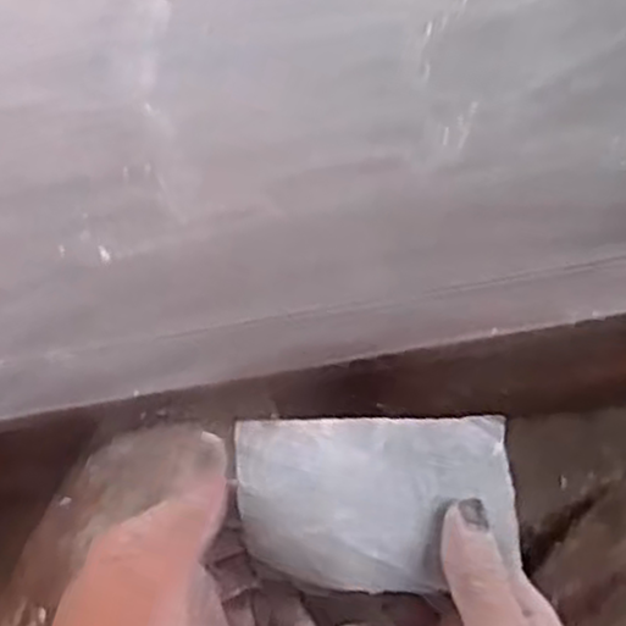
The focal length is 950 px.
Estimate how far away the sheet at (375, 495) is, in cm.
38.1
